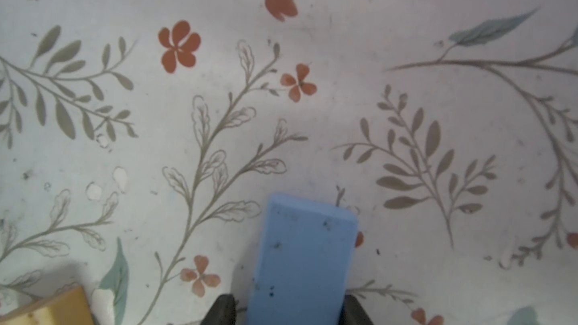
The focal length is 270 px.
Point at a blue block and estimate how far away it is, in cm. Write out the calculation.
Pixel: (309, 233)
Edges: (251, 294), (340, 312)
Size in pixels = √((340 − 251)² + (312 − 294)²) = 91 px
Physical size ≈ 2.8 cm
Distance from the camera = focal length × physical size / size in pixels = 270 × 2.8 / 91 = 8.3 cm
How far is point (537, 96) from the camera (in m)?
0.091
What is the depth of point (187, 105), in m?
0.099
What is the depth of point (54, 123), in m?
0.102
